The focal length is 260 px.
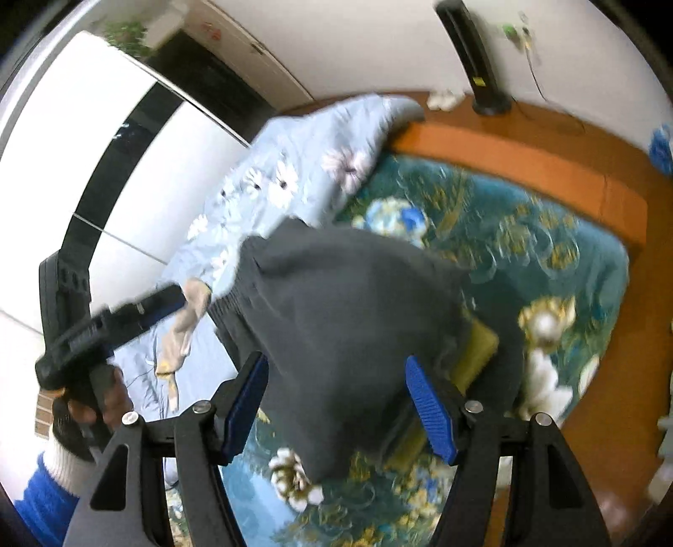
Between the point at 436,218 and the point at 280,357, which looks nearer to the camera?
the point at 280,357

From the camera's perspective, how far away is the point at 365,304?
0.562 ft

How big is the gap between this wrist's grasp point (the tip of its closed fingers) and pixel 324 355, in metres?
0.043

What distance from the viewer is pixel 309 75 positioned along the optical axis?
1.543 metres

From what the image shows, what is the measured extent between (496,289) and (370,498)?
0.441 metres

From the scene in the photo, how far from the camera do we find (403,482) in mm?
354

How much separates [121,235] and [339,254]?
75.00 inches

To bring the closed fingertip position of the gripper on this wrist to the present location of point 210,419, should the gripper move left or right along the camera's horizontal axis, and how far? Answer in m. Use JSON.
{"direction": "left", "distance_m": 0.041}

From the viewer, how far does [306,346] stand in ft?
0.590

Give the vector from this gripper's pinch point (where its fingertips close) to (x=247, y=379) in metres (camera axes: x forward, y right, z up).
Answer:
(-0.037, -0.035, 0.002)

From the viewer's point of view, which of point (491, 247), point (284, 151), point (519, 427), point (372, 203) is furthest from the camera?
point (284, 151)

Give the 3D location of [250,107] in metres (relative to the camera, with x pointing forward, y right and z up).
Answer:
(1.785, -0.739, 1.600)

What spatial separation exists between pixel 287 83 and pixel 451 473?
2.541 m

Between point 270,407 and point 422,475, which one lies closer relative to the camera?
point 270,407

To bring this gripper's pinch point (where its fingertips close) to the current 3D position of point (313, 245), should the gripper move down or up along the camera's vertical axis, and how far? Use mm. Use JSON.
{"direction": "up", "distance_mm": 69}

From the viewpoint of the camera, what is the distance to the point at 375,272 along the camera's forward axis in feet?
0.576

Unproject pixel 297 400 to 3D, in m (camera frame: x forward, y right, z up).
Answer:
(0.174, -0.027, -0.079)

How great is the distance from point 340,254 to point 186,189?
1.806 metres

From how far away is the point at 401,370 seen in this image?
0.529 feet

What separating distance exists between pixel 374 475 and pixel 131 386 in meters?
1.215

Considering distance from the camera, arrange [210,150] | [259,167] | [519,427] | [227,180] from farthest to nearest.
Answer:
1. [210,150]
2. [227,180]
3. [259,167]
4. [519,427]

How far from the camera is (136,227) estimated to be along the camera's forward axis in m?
1.382

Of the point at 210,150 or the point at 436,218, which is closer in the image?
the point at 436,218

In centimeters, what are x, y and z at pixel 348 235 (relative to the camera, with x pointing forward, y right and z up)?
(18.7, 1.0, 4.0)

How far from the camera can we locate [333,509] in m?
0.394

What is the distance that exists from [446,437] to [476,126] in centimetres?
135.3

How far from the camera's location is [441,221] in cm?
47.8
